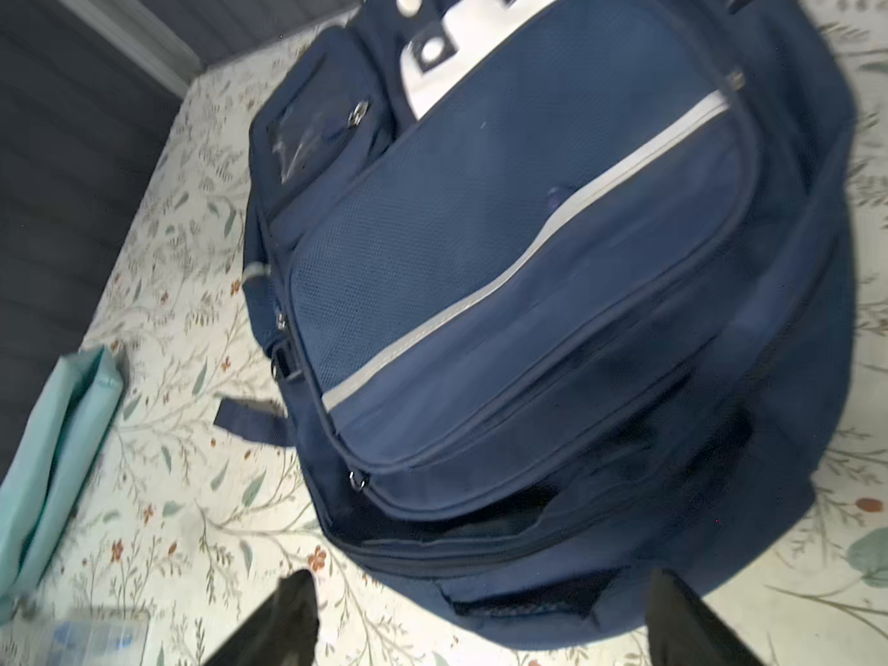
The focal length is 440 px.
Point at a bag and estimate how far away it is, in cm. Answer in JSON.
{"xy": [524, 271], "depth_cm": 19.4}
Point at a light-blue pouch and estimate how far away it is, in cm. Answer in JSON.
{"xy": [39, 480], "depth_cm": 41.2}
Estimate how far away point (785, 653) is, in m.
0.179
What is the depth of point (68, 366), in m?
0.441
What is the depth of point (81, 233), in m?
0.584
